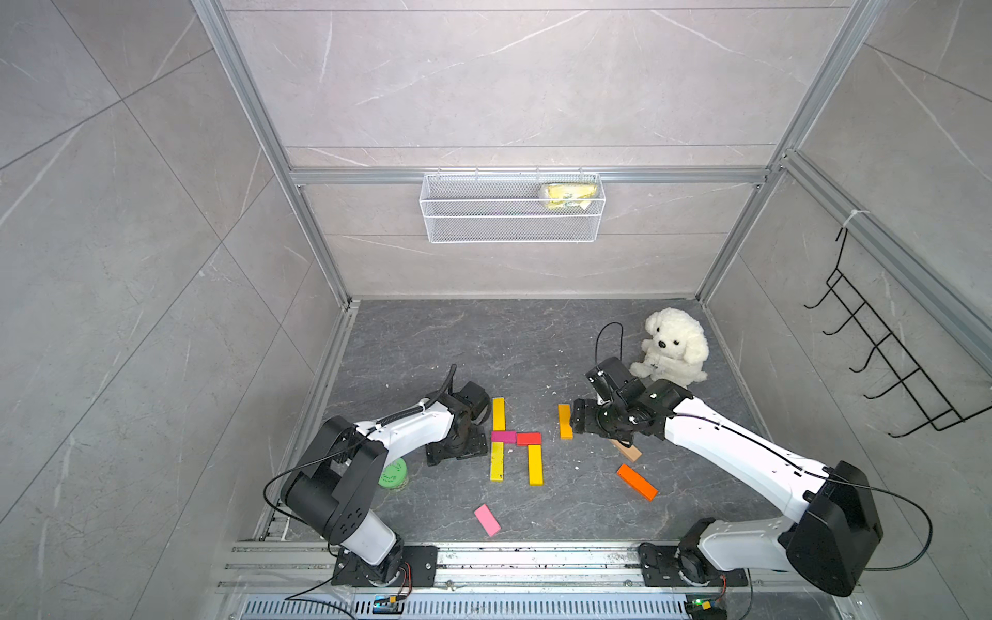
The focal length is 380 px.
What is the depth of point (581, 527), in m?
0.80
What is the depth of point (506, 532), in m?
0.80
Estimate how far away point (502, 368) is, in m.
1.06
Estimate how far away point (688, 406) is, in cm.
54.9
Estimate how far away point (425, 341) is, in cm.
112.4
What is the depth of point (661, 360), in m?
0.97
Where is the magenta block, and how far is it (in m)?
(509, 435), 0.926 m
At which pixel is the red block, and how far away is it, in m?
(523, 439), 0.919 m
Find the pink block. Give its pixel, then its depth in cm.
(482, 513), 80.9 cm
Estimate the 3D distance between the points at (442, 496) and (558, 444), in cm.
29.7
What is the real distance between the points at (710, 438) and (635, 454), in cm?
41.6
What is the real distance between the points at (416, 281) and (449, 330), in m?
0.22
